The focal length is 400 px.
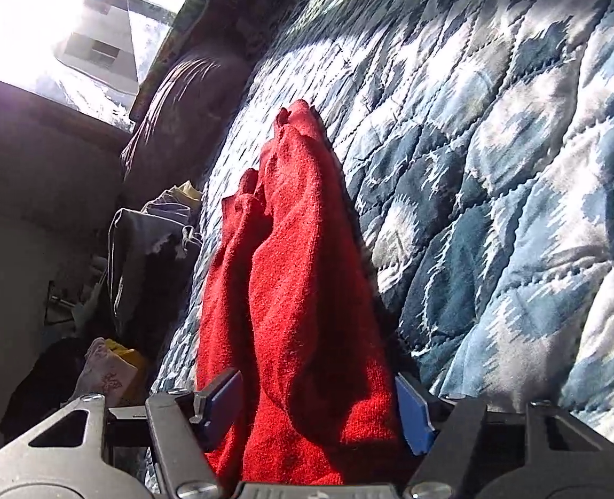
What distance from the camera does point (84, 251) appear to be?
84.13 inches

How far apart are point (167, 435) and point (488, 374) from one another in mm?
96

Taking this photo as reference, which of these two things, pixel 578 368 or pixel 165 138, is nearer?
pixel 578 368

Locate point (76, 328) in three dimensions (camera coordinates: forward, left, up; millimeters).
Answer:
(1470, 984, -318)

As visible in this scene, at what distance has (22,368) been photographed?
149.2cm

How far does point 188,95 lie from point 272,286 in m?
1.235

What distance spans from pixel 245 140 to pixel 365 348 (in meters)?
0.611

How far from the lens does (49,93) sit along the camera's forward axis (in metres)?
1.670

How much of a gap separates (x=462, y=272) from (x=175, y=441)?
0.379 ft

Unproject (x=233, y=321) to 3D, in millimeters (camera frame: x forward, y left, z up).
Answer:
(262, 50, -48)

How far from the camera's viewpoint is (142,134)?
1.366m

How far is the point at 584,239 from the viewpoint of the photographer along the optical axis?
9.7 cm

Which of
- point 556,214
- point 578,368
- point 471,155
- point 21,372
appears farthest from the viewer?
point 21,372

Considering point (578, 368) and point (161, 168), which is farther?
point (161, 168)

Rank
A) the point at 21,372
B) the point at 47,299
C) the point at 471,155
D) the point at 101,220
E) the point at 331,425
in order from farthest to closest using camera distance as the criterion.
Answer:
the point at 101,220 → the point at 47,299 → the point at 21,372 → the point at 471,155 → the point at 331,425

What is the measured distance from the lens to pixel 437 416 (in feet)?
0.278

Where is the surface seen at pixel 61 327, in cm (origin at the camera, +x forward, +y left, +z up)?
(172.1, 125.0, -37.2)

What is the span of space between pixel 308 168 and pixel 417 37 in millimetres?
124

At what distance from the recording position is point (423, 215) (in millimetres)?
173

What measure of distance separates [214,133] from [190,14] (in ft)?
2.309

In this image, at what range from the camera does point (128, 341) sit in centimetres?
68.3

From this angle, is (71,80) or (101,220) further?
(101,220)

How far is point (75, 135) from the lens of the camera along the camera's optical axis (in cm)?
183.0
